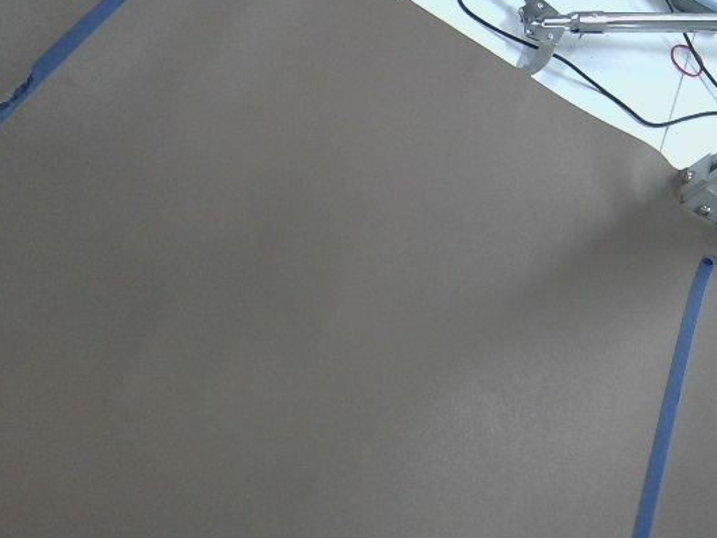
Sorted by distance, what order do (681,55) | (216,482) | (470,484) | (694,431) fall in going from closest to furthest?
1. (216,482)
2. (470,484)
3. (694,431)
4. (681,55)

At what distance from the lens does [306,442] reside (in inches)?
11.78

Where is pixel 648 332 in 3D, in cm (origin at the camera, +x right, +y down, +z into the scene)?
(17.8, 3.9, 38.9)

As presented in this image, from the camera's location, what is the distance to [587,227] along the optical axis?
1.337 ft

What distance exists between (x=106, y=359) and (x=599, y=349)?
0.890 feet

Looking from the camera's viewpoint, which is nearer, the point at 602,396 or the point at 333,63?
the point at 602,396

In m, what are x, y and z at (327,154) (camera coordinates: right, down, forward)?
(-0.018, -0.067, 0.369)

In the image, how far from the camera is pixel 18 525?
250 millimetres

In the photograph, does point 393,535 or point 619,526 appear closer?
point 393,535

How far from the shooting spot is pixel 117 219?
1.032 ft

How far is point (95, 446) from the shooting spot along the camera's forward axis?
0.271 meters

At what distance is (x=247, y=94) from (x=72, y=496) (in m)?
0.230

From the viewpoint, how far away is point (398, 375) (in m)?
0.327

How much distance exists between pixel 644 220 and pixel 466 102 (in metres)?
0.143

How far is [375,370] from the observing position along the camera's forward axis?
324 millimetres

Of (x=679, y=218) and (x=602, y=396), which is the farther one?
(x=679, y=218)

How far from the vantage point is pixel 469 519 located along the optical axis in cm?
30.8

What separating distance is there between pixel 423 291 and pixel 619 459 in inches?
5.64

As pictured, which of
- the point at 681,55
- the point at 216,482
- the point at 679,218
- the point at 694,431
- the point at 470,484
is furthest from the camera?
the point at 681,55

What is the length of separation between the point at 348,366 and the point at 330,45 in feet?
0.679

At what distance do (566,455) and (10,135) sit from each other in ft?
1.089

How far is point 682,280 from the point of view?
414 millimetres

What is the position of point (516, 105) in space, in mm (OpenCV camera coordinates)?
(107, -110, 431)
